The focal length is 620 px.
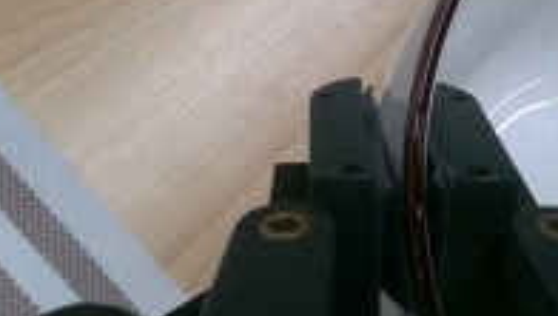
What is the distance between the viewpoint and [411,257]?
7.7 cm

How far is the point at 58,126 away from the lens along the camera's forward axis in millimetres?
221

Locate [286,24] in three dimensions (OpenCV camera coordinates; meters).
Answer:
(0.003, -0.051, 0.234)

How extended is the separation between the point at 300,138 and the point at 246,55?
0.121 feet

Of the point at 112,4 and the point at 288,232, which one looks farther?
the point at 112,4

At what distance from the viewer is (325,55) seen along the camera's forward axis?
233 millimetres

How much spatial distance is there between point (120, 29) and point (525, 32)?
15.1cm

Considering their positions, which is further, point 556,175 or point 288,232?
point 556,175

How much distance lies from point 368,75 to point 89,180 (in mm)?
107

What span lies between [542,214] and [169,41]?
0.178 meters

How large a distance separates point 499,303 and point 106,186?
16.6cm

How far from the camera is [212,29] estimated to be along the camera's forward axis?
0.231 meters

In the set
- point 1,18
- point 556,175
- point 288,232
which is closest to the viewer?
point 288,232

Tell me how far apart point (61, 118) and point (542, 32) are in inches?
6.40

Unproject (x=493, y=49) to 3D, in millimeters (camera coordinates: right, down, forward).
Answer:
(46, -23, 126)

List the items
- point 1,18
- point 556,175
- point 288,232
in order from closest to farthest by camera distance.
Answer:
point 288,232
point 556,175
point 1,18

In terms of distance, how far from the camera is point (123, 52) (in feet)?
0.744

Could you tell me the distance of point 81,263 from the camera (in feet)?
0.701

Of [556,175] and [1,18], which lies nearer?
[556,175]

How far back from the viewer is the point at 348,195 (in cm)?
8.2

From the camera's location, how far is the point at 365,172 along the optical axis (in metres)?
0.082

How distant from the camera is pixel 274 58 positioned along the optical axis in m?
0.231

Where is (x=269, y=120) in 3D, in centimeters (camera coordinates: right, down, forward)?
(-0.3, -1.4, 22.7)
